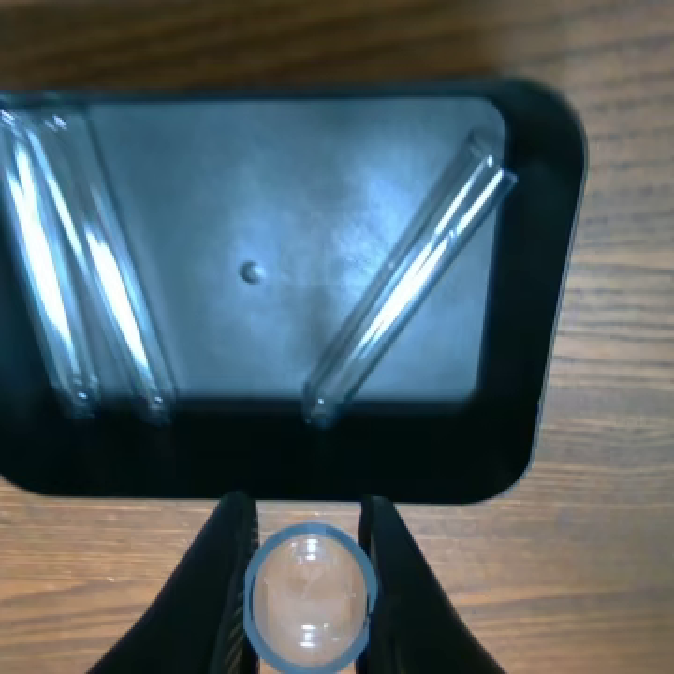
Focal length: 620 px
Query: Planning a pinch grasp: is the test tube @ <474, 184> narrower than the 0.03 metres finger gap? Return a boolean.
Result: True
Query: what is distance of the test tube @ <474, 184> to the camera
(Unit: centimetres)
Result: 19.1
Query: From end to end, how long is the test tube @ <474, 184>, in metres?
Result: 0.115
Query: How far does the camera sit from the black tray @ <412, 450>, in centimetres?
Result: 22.5
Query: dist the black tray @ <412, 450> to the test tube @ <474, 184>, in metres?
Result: 0.096
